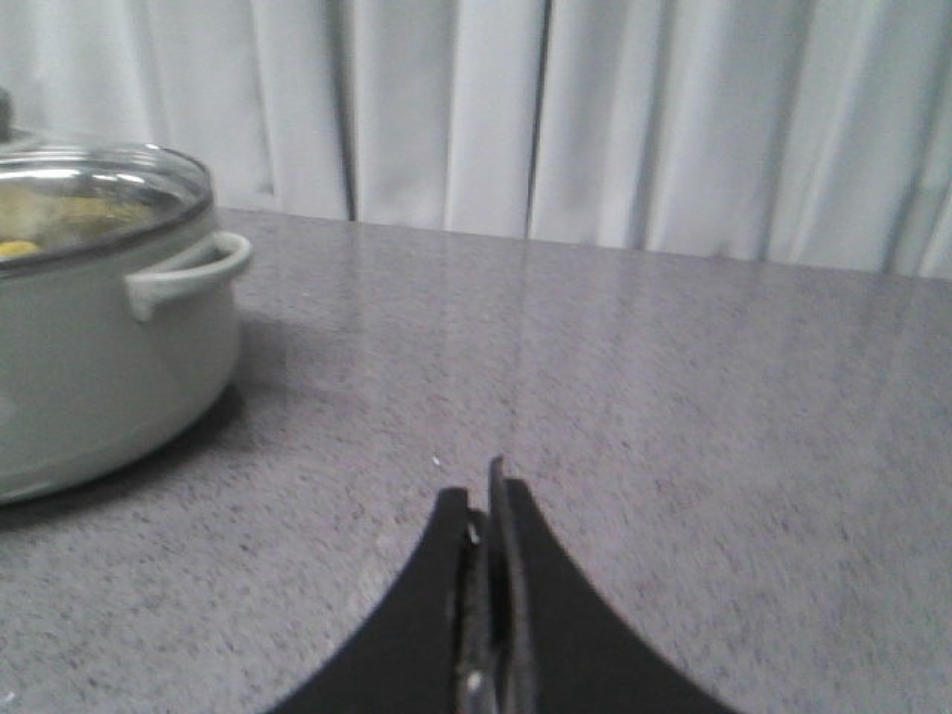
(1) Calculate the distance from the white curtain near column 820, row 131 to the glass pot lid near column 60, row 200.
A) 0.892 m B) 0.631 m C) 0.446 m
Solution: B) 0.631 m
